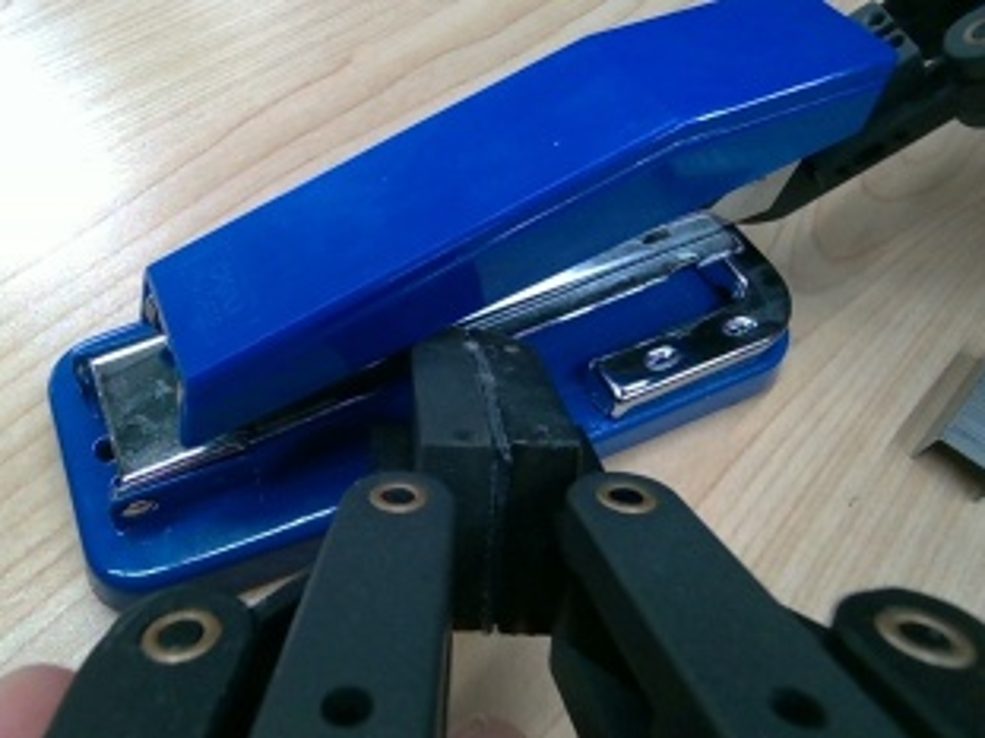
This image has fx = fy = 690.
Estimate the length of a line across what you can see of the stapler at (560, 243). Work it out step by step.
True size: about 6.3 cm
Edges: (495, 84), (640, 439)
Apparent size = sqrt((640 - 495)^2 + (439 - 84)^2) = 383 px
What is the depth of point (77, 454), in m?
0.107
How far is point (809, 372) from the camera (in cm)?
13.7
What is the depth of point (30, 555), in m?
0.107
